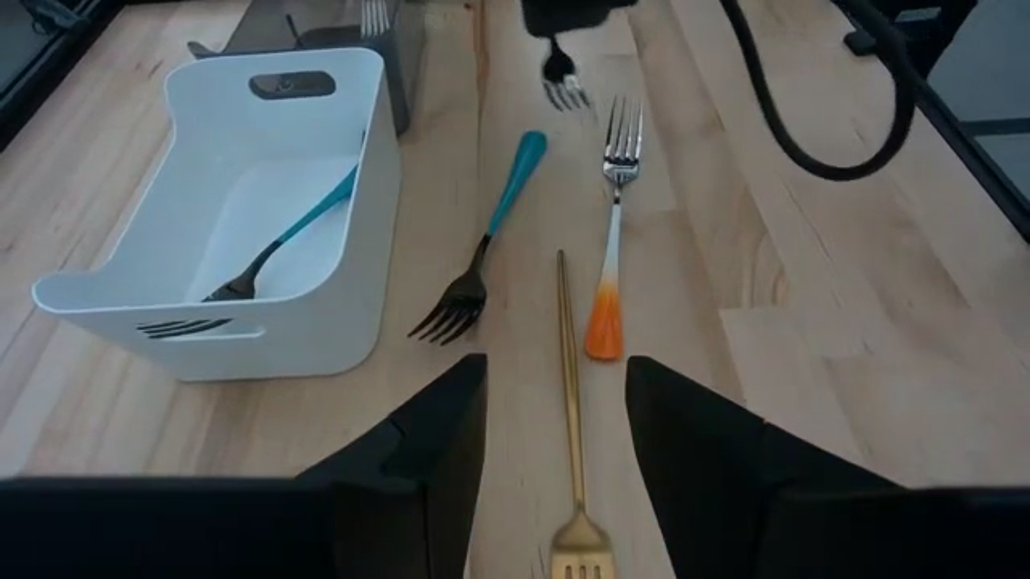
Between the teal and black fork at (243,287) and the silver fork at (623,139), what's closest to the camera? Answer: the teal and black fork
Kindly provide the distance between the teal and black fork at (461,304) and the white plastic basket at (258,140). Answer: approximately 8.0 inches
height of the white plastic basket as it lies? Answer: approximately 3.2 inches
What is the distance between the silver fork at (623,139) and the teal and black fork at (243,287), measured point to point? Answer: approximately 10.8 inches
